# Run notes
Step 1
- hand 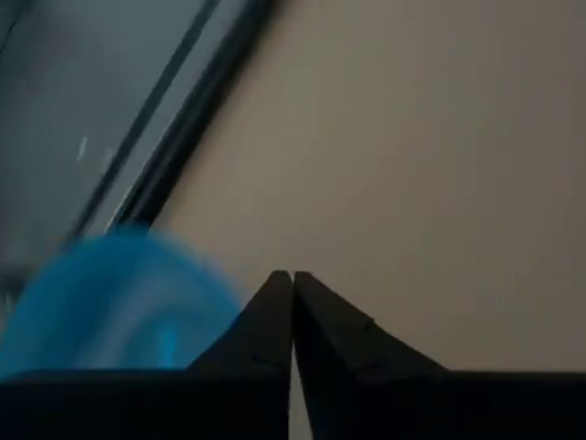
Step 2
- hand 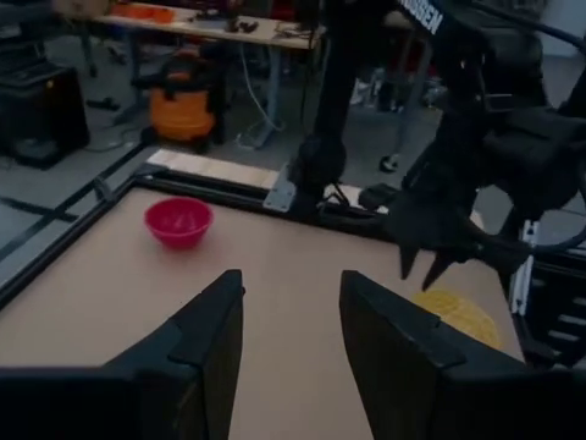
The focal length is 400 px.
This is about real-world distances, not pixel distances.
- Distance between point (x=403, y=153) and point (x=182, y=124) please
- 61.8 inches
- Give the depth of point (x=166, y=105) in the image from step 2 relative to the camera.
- 106.3 inches
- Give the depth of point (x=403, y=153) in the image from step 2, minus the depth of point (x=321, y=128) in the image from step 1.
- 102.1 inches
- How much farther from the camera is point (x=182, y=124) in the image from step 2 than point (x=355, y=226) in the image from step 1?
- 98.0 inches
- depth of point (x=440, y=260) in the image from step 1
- 8.5 inches
